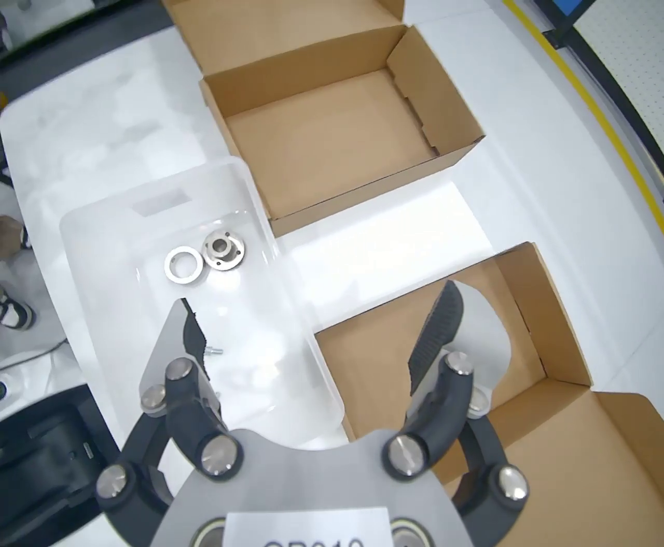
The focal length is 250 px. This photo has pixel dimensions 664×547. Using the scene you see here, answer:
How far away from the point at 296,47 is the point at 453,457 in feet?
1.871

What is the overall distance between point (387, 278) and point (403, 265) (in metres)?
0.033

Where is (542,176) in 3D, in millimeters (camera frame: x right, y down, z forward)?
(1083, -463, 1139)

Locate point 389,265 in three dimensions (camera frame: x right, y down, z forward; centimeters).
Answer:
(9.8, -0.7, 36.2)

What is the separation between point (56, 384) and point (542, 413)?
3.062 feet

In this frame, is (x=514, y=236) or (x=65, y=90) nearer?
(x=65, y=90)

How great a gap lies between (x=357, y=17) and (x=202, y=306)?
481mm

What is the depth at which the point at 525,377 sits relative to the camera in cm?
35.0

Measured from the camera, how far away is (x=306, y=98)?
0.391m

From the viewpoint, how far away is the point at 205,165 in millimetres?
263

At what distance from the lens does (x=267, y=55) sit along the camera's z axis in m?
0.322

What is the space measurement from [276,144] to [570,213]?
1497 millimetres

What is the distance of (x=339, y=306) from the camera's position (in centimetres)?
34.6

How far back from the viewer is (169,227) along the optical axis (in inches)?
12.98

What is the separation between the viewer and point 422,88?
1.204 ft

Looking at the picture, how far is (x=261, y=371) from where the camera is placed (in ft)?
1.056

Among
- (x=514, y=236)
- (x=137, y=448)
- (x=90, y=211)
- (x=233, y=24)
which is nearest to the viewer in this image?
(x=137, y=448)

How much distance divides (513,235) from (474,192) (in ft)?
0.861

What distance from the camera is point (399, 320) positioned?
0.349m

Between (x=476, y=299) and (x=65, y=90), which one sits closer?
(x=476, y=299)

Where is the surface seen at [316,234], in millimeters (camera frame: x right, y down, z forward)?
(-8, -51, 359)

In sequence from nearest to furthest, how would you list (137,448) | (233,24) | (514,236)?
(137,448), (233,24), (514,236)

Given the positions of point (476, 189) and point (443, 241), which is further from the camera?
point (476, 189)
